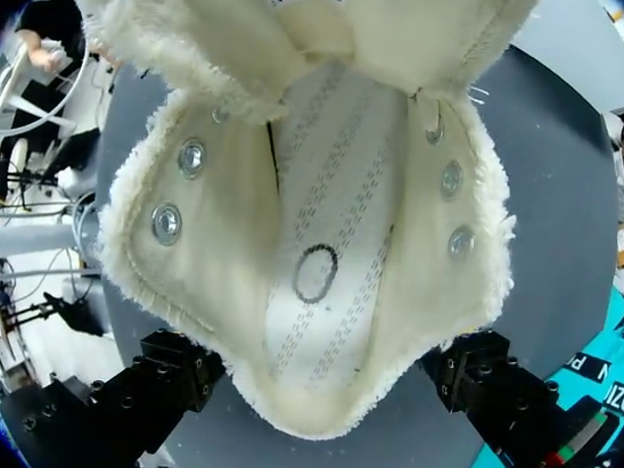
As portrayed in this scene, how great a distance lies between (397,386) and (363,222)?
123 millimetres

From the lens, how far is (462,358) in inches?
2.37

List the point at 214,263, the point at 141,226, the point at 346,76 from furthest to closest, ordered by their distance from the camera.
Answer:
the point at 346,76 → the point at 214,263 → the point at 141,226

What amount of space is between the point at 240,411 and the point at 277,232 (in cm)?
14.7

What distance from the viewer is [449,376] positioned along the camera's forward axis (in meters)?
0.065

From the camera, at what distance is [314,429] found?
99 mm

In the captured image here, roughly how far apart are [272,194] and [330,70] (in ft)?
0.302

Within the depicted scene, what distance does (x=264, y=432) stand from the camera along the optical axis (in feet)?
0.487

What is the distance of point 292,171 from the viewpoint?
134 millimetres

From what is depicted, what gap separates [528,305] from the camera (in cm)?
13.7

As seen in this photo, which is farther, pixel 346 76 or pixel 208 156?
pixel 346 76

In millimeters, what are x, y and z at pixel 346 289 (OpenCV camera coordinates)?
(19, 31, 131)

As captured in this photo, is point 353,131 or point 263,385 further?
point 353,131

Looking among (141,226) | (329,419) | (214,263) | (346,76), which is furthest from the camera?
(346,76)

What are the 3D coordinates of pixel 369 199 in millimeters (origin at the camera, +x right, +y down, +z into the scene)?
(32, -19, 132)

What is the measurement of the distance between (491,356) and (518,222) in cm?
13.7

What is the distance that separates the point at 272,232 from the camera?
0.128 metres

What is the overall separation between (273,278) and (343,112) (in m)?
0.106

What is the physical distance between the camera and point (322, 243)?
0.133 m

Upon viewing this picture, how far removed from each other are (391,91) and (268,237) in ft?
0.388

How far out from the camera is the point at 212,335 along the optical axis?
0.237 feet

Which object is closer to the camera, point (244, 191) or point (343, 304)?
point (244, 191)

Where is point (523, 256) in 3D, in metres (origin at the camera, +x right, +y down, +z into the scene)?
(0.166, 0.018, 0.136)
